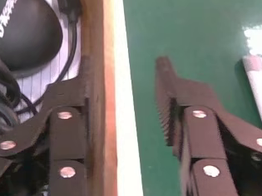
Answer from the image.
Question: Along the viewing direction, how far away is pixel (x=160, y=150)? Answer in centimetres.
Answer: 95 cm from the camera.

Question: Along the viewing direction, how far away is pixel (x=221, y=4)? Answer in centimetres.
Answer: 114 cm from the camera.

Question: Along the viewing direction, how far away is pixel (x=250, y=52)? Answer in centimetres.
Answer: 110 cm from the camera.

Question: Along the viewing direction, how far away is pixel (x=243, y=17)? Answer in centimetres.
Answer: 114 cm from the camera.

Question: Along the viewing direction, how far away is pixel (x=241, y=58)? Answer in centimetres.
Answer: 109 cm from the camera.

Question: Along the viewing direction, how far away is pixel (x=178, y=22)? Answer in centimetres.
Answer: 108 cm from the camera.

